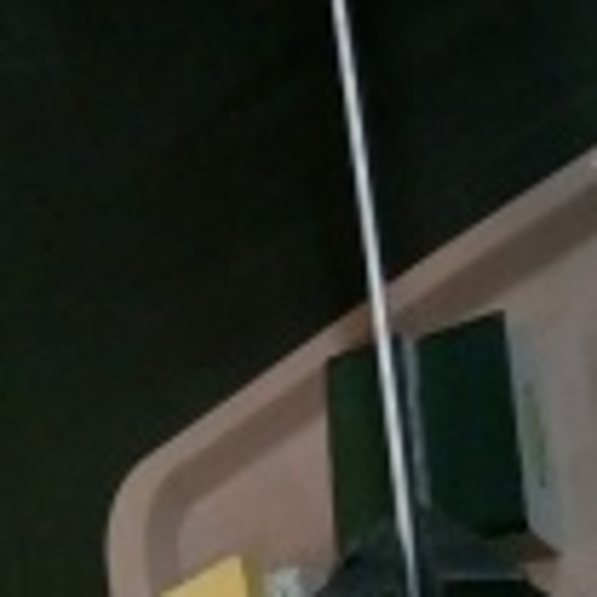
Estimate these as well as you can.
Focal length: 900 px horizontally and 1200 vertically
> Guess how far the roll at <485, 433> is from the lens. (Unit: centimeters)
Estimated at 19.0 centimeters.
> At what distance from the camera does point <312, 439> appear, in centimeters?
It's about 24.6 centimeters away.
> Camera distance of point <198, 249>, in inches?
The depth is 11.0 inches.
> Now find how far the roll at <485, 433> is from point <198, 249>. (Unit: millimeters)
Best guess: 119 millimeters.
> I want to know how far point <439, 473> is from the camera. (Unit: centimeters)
It's about 19.1 centimeters away.
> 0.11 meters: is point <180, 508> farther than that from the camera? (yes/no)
yes
